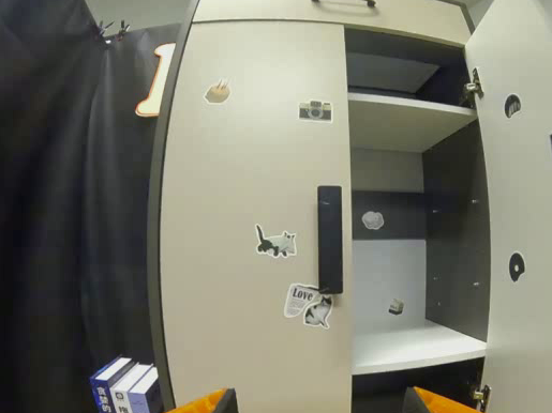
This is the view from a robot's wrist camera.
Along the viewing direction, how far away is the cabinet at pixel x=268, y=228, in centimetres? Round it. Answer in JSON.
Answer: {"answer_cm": 40}
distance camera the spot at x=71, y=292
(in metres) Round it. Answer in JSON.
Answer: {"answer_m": 0.73}
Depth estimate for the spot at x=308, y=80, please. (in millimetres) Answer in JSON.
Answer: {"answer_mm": 441}
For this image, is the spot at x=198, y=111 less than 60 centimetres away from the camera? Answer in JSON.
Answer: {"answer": true}
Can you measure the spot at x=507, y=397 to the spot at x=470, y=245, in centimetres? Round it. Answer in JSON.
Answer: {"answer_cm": 29}
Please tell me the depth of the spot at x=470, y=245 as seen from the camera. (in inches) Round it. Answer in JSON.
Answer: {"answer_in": 20}
